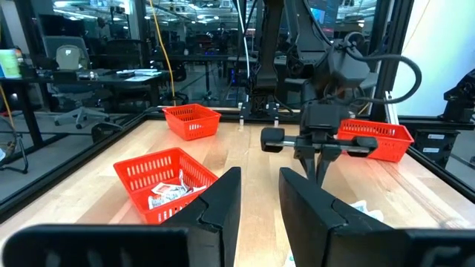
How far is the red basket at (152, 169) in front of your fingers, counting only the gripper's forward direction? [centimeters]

The red basket at (152, 169): 27.8 cm.

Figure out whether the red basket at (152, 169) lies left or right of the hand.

Left, judging by the image.

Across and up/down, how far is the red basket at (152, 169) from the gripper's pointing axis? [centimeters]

You'd move 16.4 cm to the left and 14.3 cm down.

